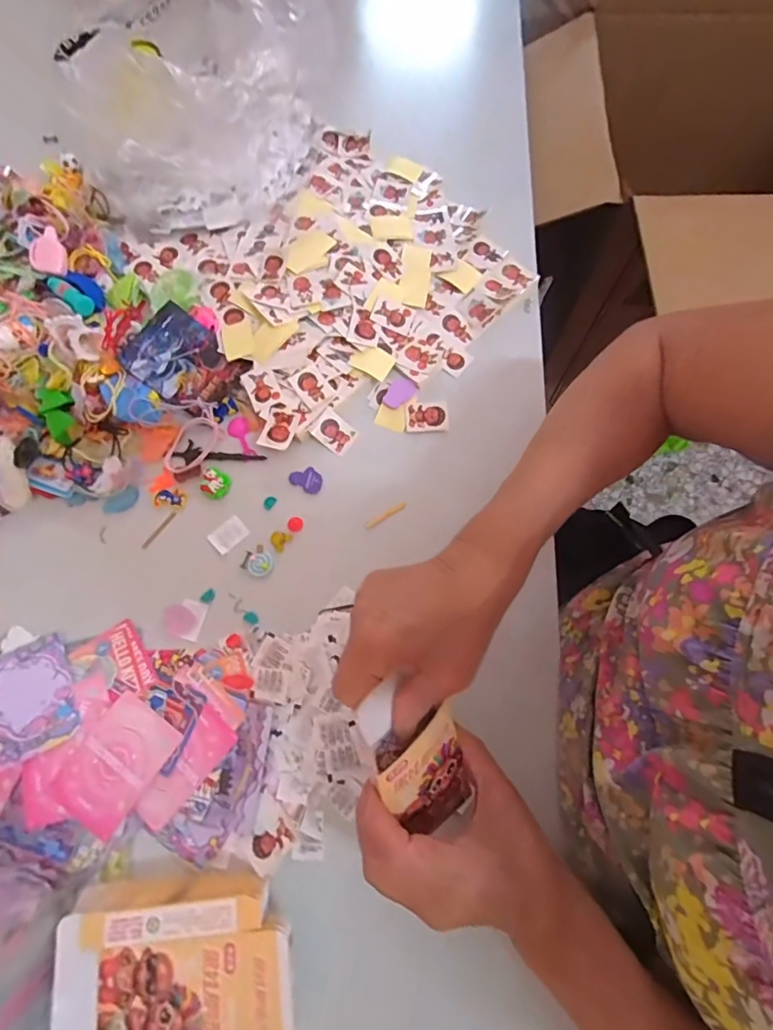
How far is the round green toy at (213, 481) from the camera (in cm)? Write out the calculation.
Endpoints: (215, 467), (215, 500)
Actual span ≈ 2.9 cm
Span in pixels = 500 - 467 = 33 px
Focal length ≈ 470 px
Depth = focal length * actual span / span in pixels = 470 * 2.9 / 33 = 41.3 cm
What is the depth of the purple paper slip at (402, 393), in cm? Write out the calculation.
Endpoints: (407, 379), (391, 409)
Actual span ≈ 3.4 cm
Span in pixels = sqrt((407 - 391)^2 + (409 - 379)^2) = 34 px
Depth = focal length * actual span / span in pixels = 470 * 3.4 / 34 = 47.0 cm
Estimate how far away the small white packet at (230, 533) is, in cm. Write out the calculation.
Endpoints: (213, 548), (243, 523)
Actual span ≈ 3.5 cm
Span in pixels = sqrt((243 - 213)^2 + (548 - 523)^2) = 39 px
Depth = focal length * actual span / span in pixels = 470 * 3.5 / 39 = 42.2 cm
